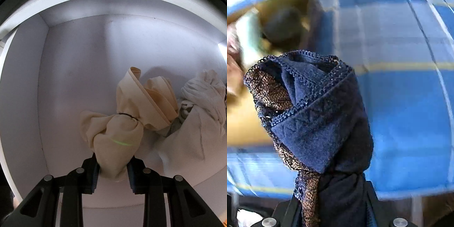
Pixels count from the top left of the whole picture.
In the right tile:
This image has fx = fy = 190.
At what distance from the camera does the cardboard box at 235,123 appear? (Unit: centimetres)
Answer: 26.3 cm
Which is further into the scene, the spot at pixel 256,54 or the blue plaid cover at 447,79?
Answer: the spot at pixel 256,54
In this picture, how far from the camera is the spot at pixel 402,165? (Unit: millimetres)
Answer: 203 mm
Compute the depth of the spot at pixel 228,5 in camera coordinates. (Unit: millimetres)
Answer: 441 mm
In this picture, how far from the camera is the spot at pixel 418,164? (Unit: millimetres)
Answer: 199 mm
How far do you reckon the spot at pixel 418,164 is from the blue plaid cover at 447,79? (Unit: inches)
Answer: 4.4 in
